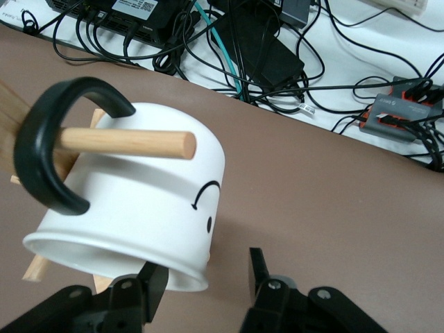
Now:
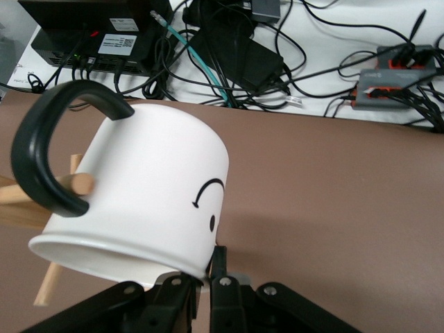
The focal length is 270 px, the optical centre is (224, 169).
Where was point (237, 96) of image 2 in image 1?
[251, 91]
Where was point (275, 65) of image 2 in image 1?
[294, 69]
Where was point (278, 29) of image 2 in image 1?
[302, 35]
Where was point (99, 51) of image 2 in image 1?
[113, 7]
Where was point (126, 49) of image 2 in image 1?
[144, 13]
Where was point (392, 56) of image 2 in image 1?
[406, 88]
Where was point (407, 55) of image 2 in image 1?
[422, 90]
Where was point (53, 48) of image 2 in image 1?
out of view
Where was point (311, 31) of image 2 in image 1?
[333, 45]
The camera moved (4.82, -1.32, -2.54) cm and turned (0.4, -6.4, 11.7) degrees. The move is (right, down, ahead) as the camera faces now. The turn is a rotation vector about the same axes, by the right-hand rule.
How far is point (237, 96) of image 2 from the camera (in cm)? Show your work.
In image 1: (251, 91)
Lens distortion: small
Corrected for the turn = (251, 91) rotated by (-0.4, 6.4, -11.7) degrees = (265, 85)
Disparity in x = 265 − 237 = 28 px
Pixels from centre = 265 − 224 = 41 px
Depth = (focal length × move right − pixels from centre × move ahead) ÷ disparity = (270 × 4.82 − 41 × (-2.54)) ÷ 28 = (1301.4 − (-104.14)) ÷ 28 = 1405.54 ÷ 28 = 50.2 cm
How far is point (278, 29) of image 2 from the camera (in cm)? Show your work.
In image 1: (302, 35)
Lens distortion: small
Corrected for the turn = (302, 35) rotated by (-0.4, 6.4, -11.7) degrees = (305, 16)
Disparity in x = 305 − 278 = 27 px
Pixels from centre = 305 − 224 = 81 px
Depth = (focal length × move right − pixels from centre × move ahead) ÷ disparity = (270 × 4.82 − 81 × (-2.54)) ÷ 27 = (1301.4 − (-205.74)) ÷ 27 = 1507.14 ÷ 27 = 55.8 cm
